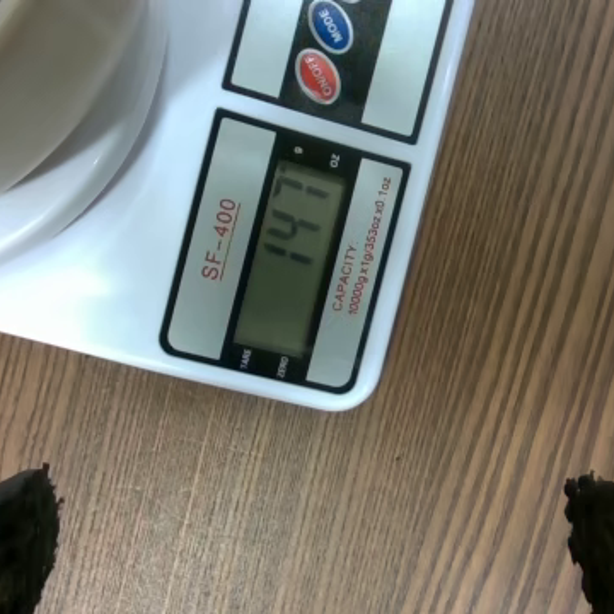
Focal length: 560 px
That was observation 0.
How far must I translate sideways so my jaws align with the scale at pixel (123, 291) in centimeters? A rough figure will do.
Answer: Left by 5 cm.
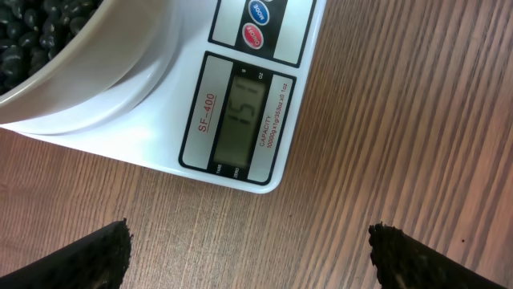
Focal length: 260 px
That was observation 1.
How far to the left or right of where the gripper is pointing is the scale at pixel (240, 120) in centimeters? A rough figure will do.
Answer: Left by 1 cm.
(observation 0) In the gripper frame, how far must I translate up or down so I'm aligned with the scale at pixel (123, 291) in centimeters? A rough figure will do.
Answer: Up by 1 cm.
